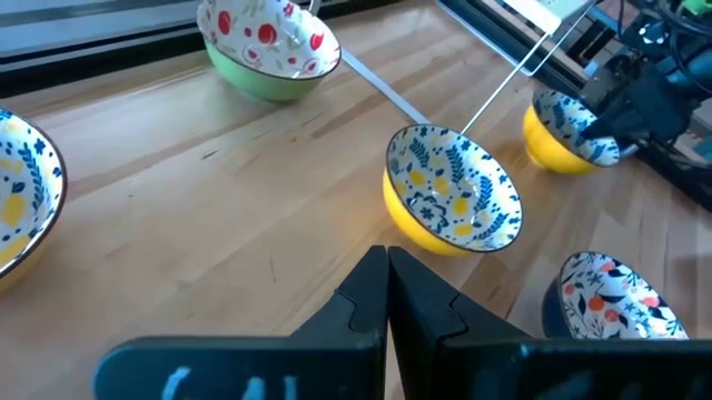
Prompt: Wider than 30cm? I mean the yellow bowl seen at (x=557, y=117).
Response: no

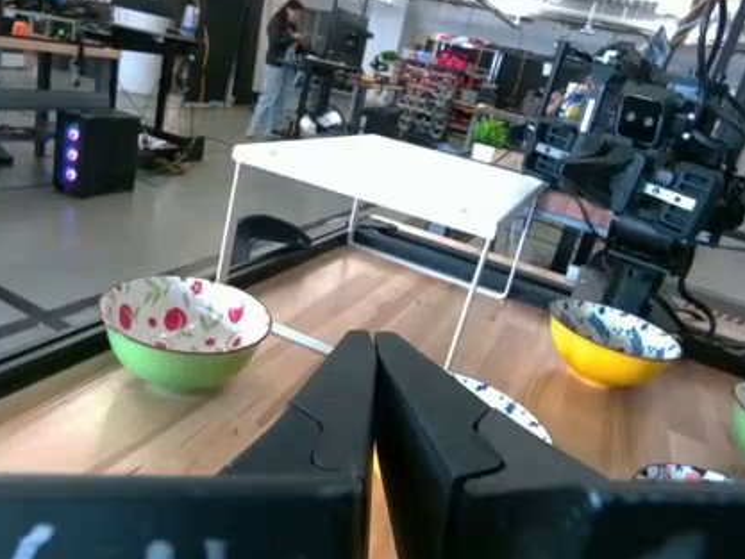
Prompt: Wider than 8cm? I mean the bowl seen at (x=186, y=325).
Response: yes

